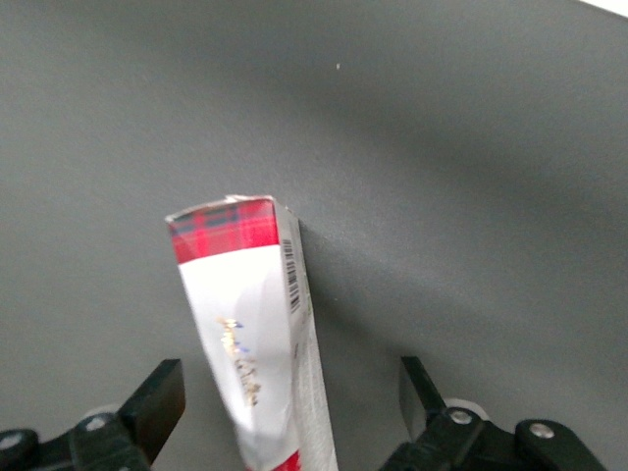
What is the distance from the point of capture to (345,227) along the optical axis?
0.766 ft

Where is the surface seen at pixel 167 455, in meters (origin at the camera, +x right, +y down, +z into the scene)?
(-0.094, 0.135, 0.237)

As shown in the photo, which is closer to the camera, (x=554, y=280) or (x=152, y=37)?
(x=554, y=280)

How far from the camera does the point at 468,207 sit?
0.23 m

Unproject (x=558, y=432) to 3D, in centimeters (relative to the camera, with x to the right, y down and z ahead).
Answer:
(6.0, 4.7, 9.4)

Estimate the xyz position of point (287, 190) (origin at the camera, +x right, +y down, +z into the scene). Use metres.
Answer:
(-0.018, -0.031, 0.237)

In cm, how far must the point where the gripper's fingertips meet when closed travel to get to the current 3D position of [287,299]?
4.2

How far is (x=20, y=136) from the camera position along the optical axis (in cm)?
25.1

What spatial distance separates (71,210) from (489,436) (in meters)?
0.26

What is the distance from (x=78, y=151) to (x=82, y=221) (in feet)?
0.15

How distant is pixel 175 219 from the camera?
0.13 m

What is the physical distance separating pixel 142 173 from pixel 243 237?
0.490ft

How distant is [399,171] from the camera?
232 mm

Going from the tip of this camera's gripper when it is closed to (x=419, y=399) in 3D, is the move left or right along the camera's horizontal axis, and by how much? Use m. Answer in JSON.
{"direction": "right", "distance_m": 0.044}

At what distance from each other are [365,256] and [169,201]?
5.07 inches

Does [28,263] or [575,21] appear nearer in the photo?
[575,21]

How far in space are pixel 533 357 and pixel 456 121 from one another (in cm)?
14.8

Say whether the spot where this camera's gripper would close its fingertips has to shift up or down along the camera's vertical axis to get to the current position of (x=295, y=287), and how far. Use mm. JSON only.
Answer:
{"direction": "up", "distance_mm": 33}

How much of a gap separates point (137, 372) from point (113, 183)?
0.12 metres

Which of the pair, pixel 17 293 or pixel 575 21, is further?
pixel 17 293

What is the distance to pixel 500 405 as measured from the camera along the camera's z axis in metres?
0.22

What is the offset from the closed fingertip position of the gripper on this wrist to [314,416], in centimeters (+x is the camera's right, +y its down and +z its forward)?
(1.1, 2.9, 1.3)

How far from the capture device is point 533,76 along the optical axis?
0.747 feet

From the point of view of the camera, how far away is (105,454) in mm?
87

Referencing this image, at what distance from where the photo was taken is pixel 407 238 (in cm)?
23.1
